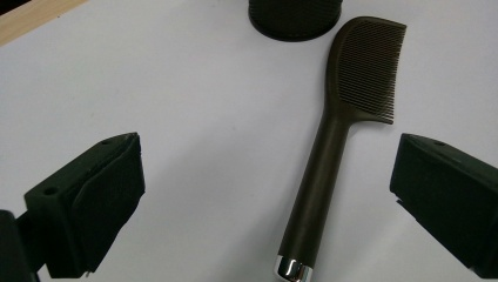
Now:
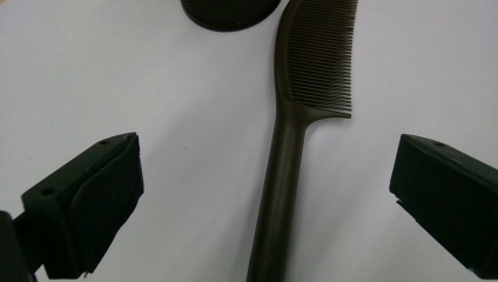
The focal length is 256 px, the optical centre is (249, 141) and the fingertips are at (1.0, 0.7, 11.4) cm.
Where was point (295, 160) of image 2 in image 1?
[337, 154]
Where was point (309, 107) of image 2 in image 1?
[355, 107]
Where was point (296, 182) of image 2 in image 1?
[335, 177]
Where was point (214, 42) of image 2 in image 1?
[273, 50]
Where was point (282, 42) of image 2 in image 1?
[335, 55]
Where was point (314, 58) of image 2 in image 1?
[362, 71]
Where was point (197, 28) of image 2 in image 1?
[260, 36]
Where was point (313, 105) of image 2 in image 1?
[358, 107]
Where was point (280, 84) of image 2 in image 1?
[330, 86]
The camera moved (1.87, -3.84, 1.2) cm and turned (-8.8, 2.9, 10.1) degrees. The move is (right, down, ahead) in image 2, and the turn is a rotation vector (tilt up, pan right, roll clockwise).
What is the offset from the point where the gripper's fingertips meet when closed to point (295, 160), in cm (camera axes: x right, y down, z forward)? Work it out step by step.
Same point in image 1: (337, 154)
Lens distortion: small
Without the rotation = (337, 154) rotated by (8.8, -2.9, -10.1) degrees = (321, 100)
Shift in y = 100 - 160 = -60 px
Pixels from centre = 100 - 141 = -41 px
Depth = (focal length * move down - pixels from centre * move ahead) / shift = (256 * (-3.84) - (-41) * 1.2) / (-60) = (-983.04 - (-49.2)) / (-60) = -933.84 / (-60) = 15.6 cm
Right of the camera = (x - centre x) * depth / focal length = (295 - 249) * 15.6 / 256 = 2.8 cm
Down from the camera = (y - centre y) * depth / focal length = (160 - 141) * 15.6 / 256 = 1.2 cm
Offset = (right, down, depth) - fingertips = (2.8, 1.2, 15.6) - (1.0, 0.7, 11.4) = (1.8, 0.5, 4.2) cm
Would the fingertips close on that exact spot? no
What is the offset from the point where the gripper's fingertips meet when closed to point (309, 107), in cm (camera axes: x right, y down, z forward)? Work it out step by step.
Same point in image 1: (355, 107)
Lens distortion: small
Without the rotation = (355, 107) rotated by (8.8, -2.9, -10.1) degrees = (333, 49)
Shift in y = 49 - 107 = -58 px
Pixels from centre = 49 - 141 = -92 px
Depth = (focal length * move down - pixels from centre * move ahead) / shift = (256 * (-3.84) - (-92) * 1.2) / (-58) = (-983.04 - (-110.4)) / (-58) = -872.64 / (-58) = 15.0 cm
Right of the camera = (x - centre x) * depth / focal length = (309 - 249) * 15.0 / 256 = 3.5 cm
Down from the camera = (y - centre y) * depth / focal length = (107 - 141) * 15.0 / 256 = -2.0 cm
Offset = (right, down, depth) - fingertips = (3.5, -2.0, 15.0) - (1.0, 0.7, 11.4) = (2.5, -2.7, 3.6) cm
Would the fingertips close on that exact spot? no
